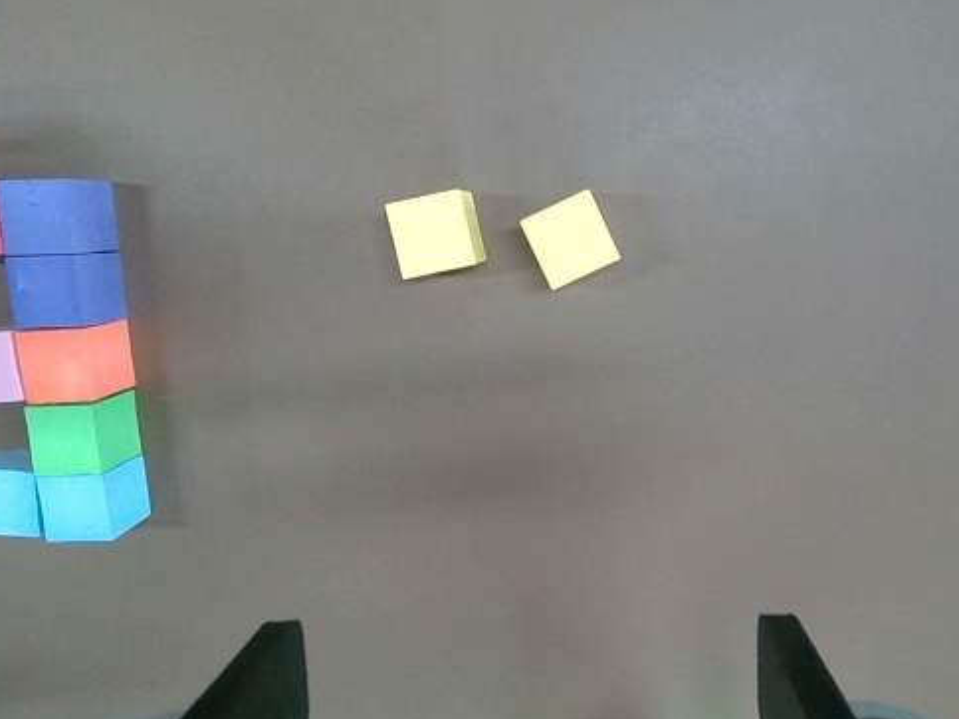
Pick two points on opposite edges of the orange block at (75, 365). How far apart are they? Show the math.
Real size: about 6.0 cm
Opposite edges: (72, 330), (79, 401)
Apparent size = sqrt((79 - 72)^2 + (401 - 330)^2) = 71 px
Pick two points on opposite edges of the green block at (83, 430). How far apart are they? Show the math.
Real size: about 5.8 cm
Opposite edges: (79, 405), (90, 471)
Apparent size = sqrt((90 - 79)^2 + (471 - 405)^2) = 67 px
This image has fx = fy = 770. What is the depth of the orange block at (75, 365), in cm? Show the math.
Distance = focal length * real size / apparent size = 770 * 6.0 / 71 = 65.1 cm
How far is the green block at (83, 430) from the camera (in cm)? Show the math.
Distance = focal length * real size / apparent size = 770 * 5.8 / 67 = 66.7 cm
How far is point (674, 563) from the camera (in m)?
0.713
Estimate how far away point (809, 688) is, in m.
0.121
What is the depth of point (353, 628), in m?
0.735
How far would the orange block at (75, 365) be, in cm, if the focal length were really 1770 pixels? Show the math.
Distance = focal length * real size / apparent size = 1770 * 6.0 / 71 = 149.6 cm
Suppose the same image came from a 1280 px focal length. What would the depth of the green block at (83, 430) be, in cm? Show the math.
Distance = focal length * real size / apparent size = 1280 * 5.8 / 67 = 110.8 cm
